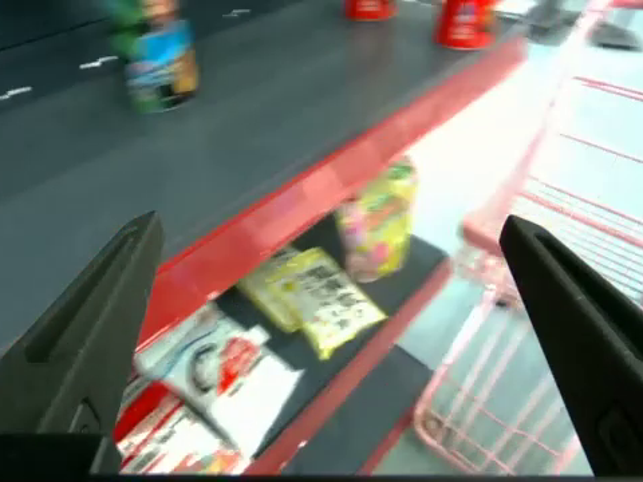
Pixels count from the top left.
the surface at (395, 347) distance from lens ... 110 centimeters.
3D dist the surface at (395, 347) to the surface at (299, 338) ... 48 centimeters.
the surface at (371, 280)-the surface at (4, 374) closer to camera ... The surface at (4, 374).
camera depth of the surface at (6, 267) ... 27 centimeters.
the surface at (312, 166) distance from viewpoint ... 34 centimeters.
